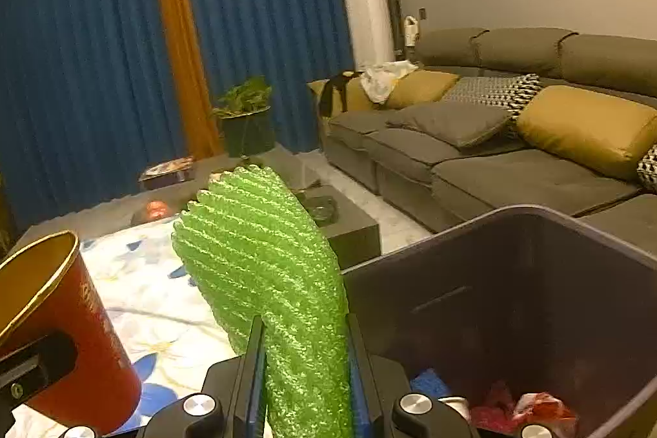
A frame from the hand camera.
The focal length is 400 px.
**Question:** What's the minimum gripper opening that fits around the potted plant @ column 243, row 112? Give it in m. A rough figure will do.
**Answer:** 0.18 meters

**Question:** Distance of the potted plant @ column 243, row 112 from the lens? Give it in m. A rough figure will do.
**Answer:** 1.33 meters

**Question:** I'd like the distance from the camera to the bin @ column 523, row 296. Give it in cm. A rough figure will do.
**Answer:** 35 centimeters

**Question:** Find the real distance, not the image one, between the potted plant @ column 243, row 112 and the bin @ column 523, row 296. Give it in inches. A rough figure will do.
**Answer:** 46 inches

